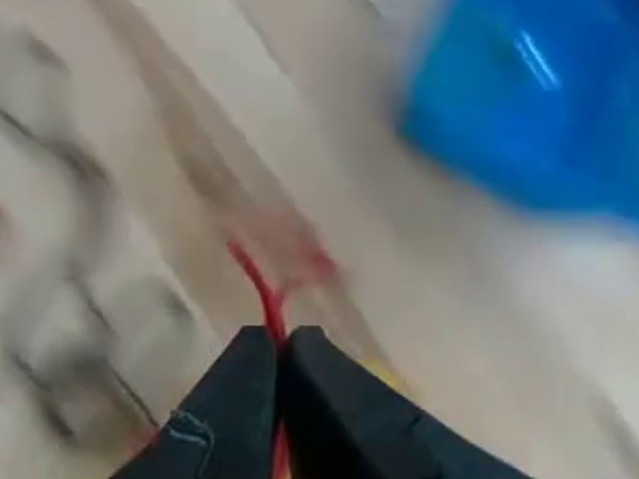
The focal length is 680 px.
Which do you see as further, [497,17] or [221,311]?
[497,17]

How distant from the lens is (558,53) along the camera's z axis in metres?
0.34

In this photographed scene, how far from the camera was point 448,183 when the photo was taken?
0.32 meters

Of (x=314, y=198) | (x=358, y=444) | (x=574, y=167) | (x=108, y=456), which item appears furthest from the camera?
(x=574, y=167)

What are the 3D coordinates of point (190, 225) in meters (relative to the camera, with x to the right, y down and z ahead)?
(-0.054, -0.006, 0.278)

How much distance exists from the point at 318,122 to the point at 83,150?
0.10m

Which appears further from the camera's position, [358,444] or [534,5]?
[534,5]

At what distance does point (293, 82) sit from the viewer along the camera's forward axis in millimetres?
302

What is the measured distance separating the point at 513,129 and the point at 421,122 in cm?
7.0

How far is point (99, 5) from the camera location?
11.12 inches

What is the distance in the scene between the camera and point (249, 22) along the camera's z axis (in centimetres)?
30.1

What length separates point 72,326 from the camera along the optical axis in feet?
0.84

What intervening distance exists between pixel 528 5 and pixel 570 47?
1.12 inches

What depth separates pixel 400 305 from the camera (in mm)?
299

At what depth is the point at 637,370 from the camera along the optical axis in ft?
1.07

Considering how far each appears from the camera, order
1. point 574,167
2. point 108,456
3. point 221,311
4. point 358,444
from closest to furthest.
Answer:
point 358,444 → point 108,456 → point 221,311 → point 574,167

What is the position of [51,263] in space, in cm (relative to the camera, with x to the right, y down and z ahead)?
(-10.6, 0.9, 25.9)

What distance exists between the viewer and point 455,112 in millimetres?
258

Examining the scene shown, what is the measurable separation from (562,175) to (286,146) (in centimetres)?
10.8

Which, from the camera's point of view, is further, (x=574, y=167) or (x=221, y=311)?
(x=574, y=167)

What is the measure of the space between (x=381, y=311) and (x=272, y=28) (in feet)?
0.44

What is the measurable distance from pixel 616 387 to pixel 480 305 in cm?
7.3

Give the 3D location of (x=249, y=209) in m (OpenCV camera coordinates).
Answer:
(-0.030, -0.013, 0.287)
